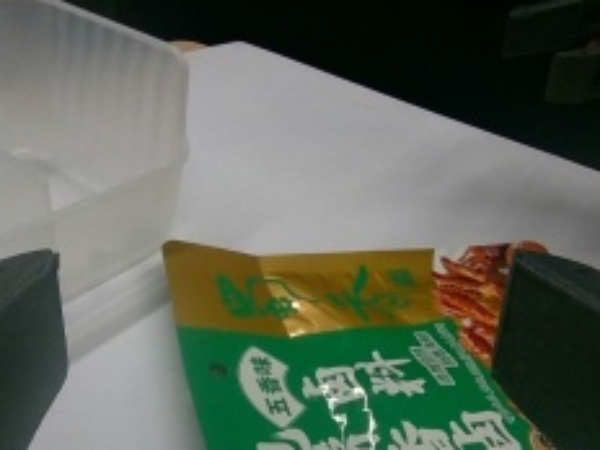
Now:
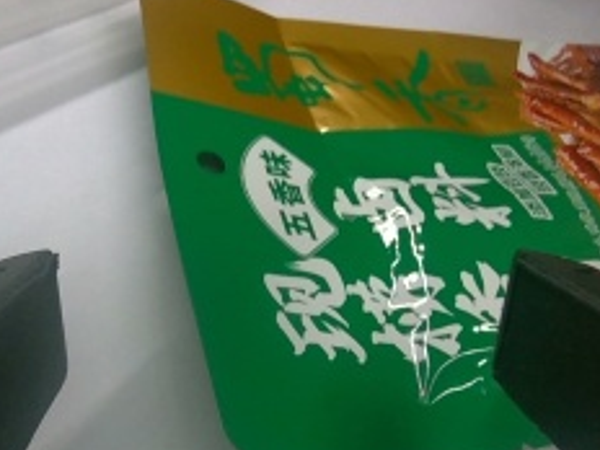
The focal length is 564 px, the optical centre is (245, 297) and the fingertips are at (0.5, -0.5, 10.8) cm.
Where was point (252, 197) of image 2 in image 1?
[246, 391]
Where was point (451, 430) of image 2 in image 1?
out of view
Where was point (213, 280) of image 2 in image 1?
out of view
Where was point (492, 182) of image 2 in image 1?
[413, 361]
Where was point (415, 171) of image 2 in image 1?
[358, 359]
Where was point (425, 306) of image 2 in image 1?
out of view
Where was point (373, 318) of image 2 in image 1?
out of view
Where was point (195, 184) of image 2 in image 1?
[208, 385]
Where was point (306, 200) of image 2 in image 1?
[283, 388]
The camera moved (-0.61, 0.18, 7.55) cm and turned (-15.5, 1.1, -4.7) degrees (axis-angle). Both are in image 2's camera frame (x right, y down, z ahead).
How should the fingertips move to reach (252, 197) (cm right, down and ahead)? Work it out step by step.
Same point in image 1: (246, 391)
Lens distortion: small
With the camera's turn undone = (246, 391) rotated by (15.5, -1.1, 4.7) degrees = (234, 237)
Parallax in y = 237 - 197 = 40 px
Pixels from centre = 237 - 297 = -60 px
Depth = (focal length × move down - pixels from centre × move ahead) / parallax = (564 × 0.18 - (-60) × 7.55) / 40 = (101.52 - (-453)) / 40 = 554.52 / 40 = 13.9 cm
Right of the camera = (x - centre x) × depth / focal length = (252 - 245) × 13.9 / 564 = 0.2 cm
Down from the camera = (y - centre y) × depth / focal length = (197 - 297) × 13.9 / 564 = -2.5 cm
Offset = (right, down, depth) - fingertips = (0.2, -2.5, 13.9) - (0.5, -0.5, 10.8) = (-0.3, -2.0, 3.1) cm
Is that point where the fingertips would close? no
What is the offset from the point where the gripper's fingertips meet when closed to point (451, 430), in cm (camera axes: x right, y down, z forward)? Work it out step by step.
Same point in image 1: out of view, so can't triangulate
Depth by eye ≈ 11.8 cm
Right of the camera = (x - centre x) × depth / focal length = (451 - 245) × 11.8 / 564 = 4.3 cm
Down from the camera = (y - centre y) × depth / focal length = (430 - 297) × 11.8 / 564 = 2.8 cm
Offset = (right, down, depth) - fingertips = (4.3, 2.8, 11.8) - (0.5, -0.5, 10.8) = (3.8, 3.3, 1.0) cm
Is that point where the fingertips would close? no
